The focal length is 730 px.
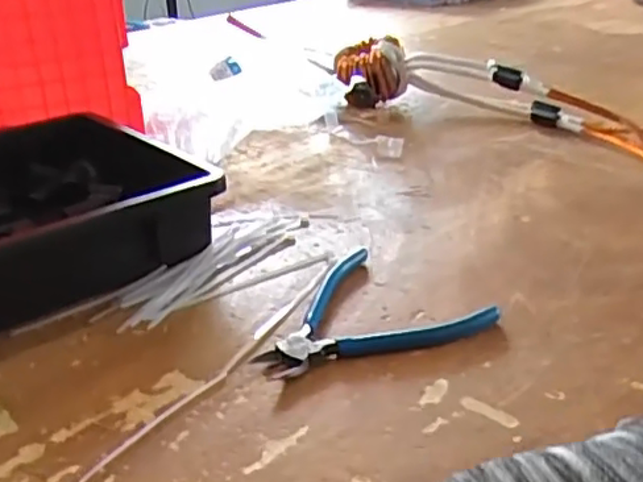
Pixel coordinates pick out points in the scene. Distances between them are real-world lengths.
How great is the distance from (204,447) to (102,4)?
0.452m

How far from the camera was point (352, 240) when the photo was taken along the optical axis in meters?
0.566

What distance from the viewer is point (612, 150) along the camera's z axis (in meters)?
0.704

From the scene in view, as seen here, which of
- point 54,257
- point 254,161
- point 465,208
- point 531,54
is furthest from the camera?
point 531,54

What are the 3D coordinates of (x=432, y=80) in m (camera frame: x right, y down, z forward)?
(0.128, -0.184, 0.844)

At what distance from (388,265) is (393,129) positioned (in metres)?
0.316

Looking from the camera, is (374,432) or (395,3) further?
(395,3)

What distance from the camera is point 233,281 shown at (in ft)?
1.677

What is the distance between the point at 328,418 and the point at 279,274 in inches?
6.14

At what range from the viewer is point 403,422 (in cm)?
37.8

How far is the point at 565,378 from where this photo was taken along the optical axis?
40.3 cm

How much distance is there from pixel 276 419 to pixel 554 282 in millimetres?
221

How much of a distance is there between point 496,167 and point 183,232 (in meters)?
0.317

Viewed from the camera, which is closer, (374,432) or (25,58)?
(374,432)

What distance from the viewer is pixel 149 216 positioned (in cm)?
49.6

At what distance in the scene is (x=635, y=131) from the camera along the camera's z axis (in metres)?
0.711

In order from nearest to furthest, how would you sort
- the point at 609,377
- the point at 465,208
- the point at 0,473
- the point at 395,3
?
the point at 0,473, the point at 609,377, the point at 465,208, the point at 395,3

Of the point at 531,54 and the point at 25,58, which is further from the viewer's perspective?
the point at 531,54

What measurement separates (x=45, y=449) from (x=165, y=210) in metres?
0.188

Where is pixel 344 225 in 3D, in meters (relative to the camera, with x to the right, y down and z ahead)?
(0.018, -0.012, 0.587)

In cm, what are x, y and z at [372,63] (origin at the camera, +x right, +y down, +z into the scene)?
(5.9, -20.6, 85.1)

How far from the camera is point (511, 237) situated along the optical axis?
1.830 ft

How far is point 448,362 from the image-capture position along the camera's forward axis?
0.420 metres
